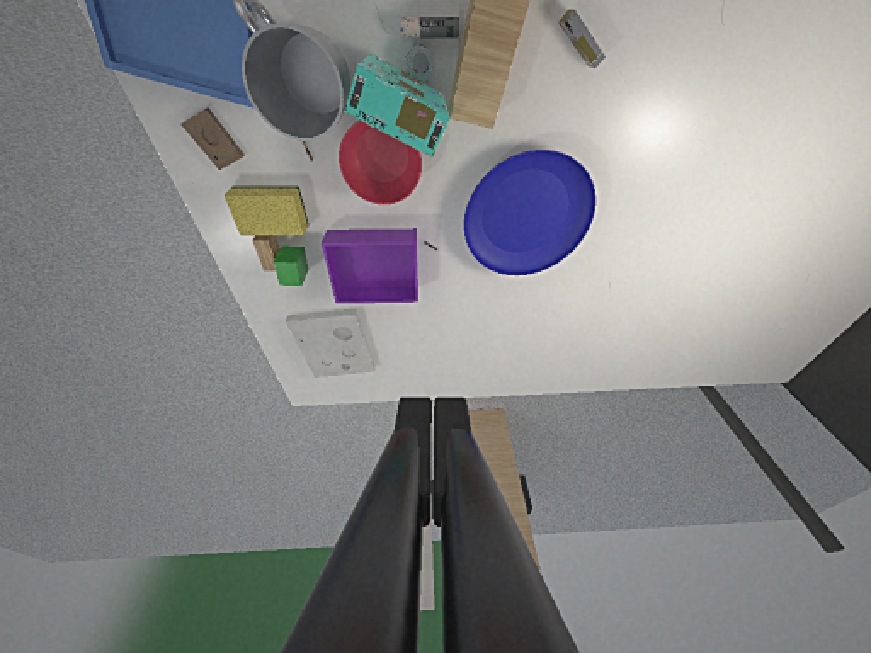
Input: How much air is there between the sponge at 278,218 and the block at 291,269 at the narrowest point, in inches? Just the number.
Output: 1.4
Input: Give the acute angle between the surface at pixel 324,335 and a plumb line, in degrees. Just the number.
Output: 89
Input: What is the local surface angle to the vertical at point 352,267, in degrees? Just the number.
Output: 90
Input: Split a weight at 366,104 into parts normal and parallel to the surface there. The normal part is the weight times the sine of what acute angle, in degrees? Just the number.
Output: 90
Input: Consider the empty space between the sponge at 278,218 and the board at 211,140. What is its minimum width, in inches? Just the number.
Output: 1.0
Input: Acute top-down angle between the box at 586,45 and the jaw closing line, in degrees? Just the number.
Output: 40
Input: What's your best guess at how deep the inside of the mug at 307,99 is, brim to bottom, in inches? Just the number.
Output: 3.8
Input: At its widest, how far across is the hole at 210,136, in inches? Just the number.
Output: 0.8
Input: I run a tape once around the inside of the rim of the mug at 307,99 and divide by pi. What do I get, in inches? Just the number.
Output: 3.6
